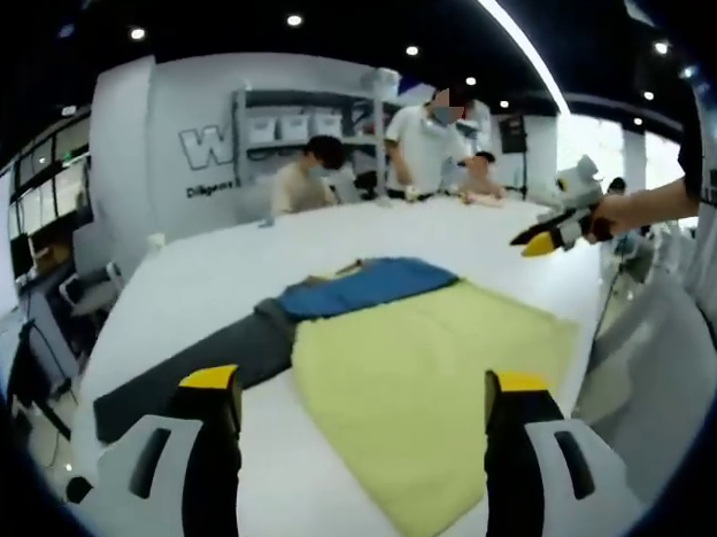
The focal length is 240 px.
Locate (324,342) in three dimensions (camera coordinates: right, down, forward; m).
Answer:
(-0.043, 0.093, 0.297)

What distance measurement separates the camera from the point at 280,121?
1.94 metres

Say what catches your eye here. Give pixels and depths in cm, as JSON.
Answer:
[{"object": "white table", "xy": [217, 278], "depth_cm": 49.8}]

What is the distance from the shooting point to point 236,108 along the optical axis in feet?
6.70

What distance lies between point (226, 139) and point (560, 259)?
9.597 ft

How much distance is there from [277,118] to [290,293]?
221.3 centimetres

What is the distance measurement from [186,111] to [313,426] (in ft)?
9.76

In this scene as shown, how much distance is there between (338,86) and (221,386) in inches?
141.17

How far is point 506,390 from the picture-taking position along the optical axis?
0.08m

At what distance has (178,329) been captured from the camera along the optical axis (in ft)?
1.03

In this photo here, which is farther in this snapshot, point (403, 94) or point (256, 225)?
point (403, 94)

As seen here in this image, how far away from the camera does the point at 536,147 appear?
359.0 centimetres

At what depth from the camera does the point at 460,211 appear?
108.3 cm

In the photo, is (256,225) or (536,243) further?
(256,225)

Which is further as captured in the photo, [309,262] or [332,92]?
[332,92]

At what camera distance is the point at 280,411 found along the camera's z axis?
0.679 feet

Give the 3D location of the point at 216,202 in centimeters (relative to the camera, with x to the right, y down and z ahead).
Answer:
(-155.2, -71.7, 228.4)

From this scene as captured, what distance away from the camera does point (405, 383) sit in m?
0.24
